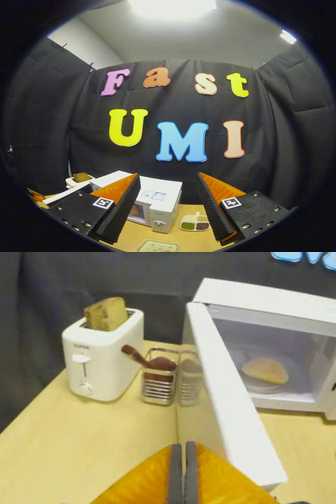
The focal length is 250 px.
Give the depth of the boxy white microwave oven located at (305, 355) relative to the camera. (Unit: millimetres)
621 millimeters

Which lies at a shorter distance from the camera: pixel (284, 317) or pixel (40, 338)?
pixel (284, 317)

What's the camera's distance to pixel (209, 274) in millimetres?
738 millimeters

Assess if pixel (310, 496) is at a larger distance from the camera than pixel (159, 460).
yes

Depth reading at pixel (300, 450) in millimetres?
446 millimeters

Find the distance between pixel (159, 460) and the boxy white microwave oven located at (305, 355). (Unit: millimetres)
644 millimeters

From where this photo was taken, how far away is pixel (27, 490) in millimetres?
318 millimeters

